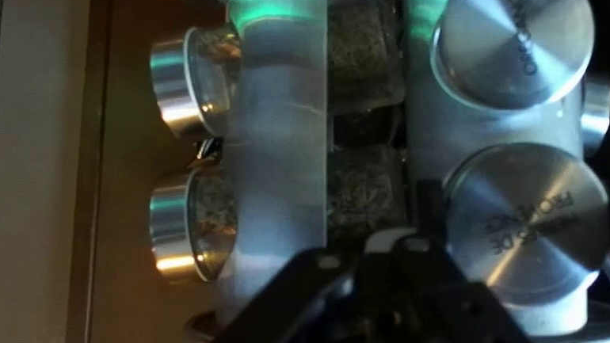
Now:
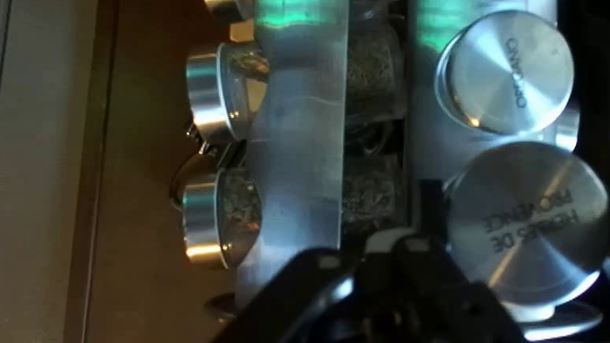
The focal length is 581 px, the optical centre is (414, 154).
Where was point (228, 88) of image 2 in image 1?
[198, 77]
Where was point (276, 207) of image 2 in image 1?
[254, 210]
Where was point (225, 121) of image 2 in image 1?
[197, 115]
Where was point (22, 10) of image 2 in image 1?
[13, 18]
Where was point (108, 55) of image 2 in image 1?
[102, 60]
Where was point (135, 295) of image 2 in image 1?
[138, 310]
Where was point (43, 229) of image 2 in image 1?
[42, 243]
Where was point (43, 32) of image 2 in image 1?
[36, 39]
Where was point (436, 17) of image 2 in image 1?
out of view
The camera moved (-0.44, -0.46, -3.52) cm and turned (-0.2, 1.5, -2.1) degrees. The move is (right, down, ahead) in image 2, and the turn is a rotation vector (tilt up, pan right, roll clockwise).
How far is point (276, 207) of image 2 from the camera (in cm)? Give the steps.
Same point in image 1: (254, 210)
Lens distortion: small
With the camera's turn undone = (254, 210) rotated by (0.2, -1.5, 2.1) degrees = (236, 202)
Disparity in x = 236 - 276 = -40 px
Pixels from centre = 236 - 414 = -178 px
Depth = (focal length * move right - pixels from centre * move ahead) / disparity = (581 * (-0.44) - (-178) * (-3.52)) / (-40) = (-255.64 - 626.56) / (-40) = -882.2 / (-40) = 22.1 cm
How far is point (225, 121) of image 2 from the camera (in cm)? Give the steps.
Same point in image 1: (197, 115)
Lens distortion: small
With the camera's turn undone = (197, 115) rotated by (0.2, -1.5, 2.1) degrees = (181, 104)
Disparity in x = 181 - 225 = -44 px
Pixels from centre = 181 - 414 = -233 px
Depth = (focal length * move right - pixels from centre * move ahead) / disparity = (581 * (-0.44) - (-233) * (-3.52)) / (-44) = (-255.64 - 820.16) / (-44) = -1075.8 / (-44) = 24.4 cm
